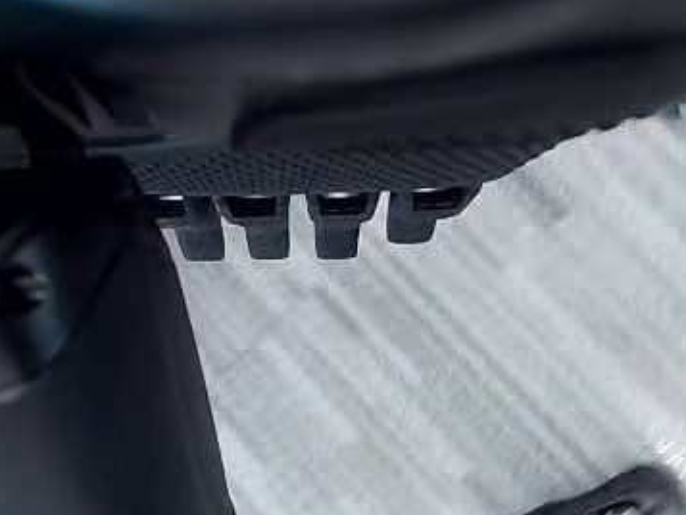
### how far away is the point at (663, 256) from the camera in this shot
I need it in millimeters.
581

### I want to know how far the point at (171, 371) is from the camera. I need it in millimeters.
62

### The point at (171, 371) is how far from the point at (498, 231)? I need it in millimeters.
576

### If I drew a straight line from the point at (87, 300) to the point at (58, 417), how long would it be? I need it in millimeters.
10

